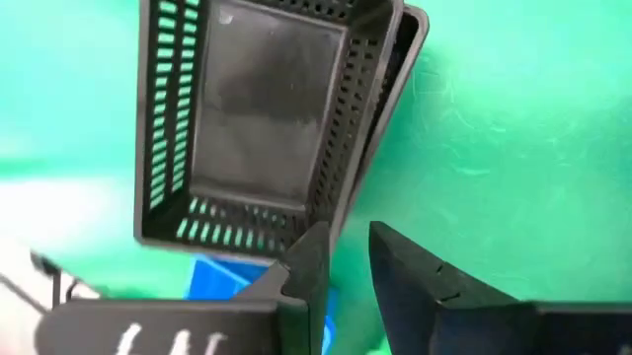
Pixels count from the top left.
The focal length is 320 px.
Would cropping away the right half of this picture keep the part of the blue basket at x=209, y=272 in view?

yes

Would nudging the camera leftward bring the blue basket at x=209, y=272 closer to the middle of the view?

yes

